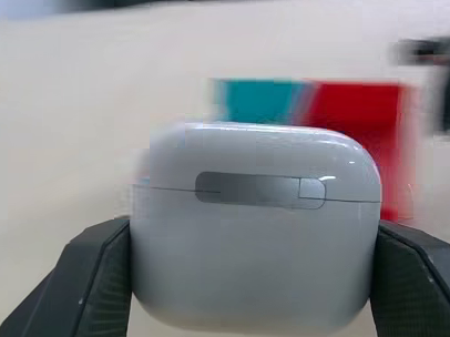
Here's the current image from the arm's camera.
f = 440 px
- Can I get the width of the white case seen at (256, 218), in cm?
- My estimate is 5 cm.
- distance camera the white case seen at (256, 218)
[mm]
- 87 mm.
